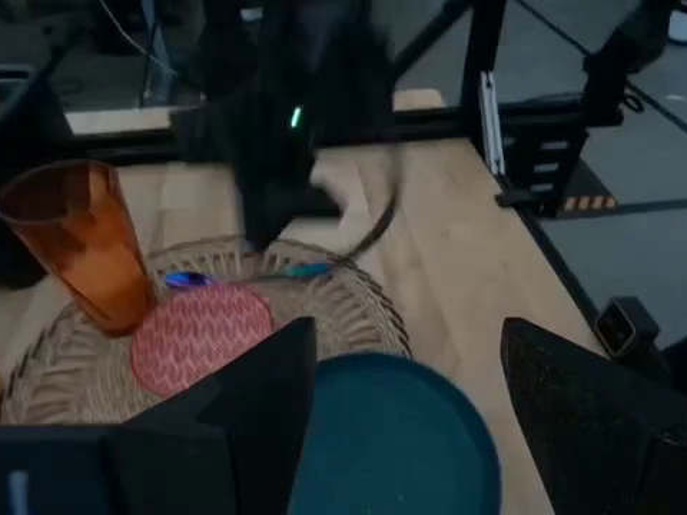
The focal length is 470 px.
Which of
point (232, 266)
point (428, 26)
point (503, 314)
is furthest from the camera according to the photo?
point (428, 26)

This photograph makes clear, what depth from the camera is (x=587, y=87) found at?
0.772m

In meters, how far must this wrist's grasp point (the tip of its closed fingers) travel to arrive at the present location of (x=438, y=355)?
0.365

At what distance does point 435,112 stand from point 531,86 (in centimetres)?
246.8

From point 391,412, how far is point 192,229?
1.165 ft

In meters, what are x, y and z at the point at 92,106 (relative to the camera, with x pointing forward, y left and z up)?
(2.740, 1.429, 0.862)

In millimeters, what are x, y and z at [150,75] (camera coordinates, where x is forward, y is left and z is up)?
(3033, 1219, 1161)

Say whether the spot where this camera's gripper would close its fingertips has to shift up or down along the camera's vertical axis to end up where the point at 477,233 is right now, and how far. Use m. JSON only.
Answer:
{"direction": "up", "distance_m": 0.051}

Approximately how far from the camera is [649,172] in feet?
7.024

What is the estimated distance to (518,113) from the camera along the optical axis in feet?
2.551

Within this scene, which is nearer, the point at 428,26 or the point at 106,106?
the point at 428,26

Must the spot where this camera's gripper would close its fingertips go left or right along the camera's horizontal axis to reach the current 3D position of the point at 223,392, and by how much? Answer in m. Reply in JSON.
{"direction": "left", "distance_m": 0.035}

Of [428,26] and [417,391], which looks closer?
[417,391]

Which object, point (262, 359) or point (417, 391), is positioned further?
point (417, 391)

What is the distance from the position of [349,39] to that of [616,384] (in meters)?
0.266

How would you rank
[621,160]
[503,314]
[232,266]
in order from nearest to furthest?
[503,314]
[232,266]
[621,160]

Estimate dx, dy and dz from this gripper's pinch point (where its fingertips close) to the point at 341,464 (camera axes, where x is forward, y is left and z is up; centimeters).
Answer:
(26.7, 1.9, -14.8)

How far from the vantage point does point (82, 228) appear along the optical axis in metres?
0.388

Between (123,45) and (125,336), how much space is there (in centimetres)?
338.8

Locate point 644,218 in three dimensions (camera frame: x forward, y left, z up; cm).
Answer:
(189.3, -129.2, 16.9)

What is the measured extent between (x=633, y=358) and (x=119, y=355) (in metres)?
0.497

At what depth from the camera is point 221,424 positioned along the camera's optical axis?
0.201ft

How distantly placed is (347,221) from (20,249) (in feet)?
1.204

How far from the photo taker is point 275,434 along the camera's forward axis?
3.00 inches

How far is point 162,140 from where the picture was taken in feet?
2.444

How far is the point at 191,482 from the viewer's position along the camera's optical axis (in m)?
0.050

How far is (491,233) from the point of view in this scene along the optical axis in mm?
587
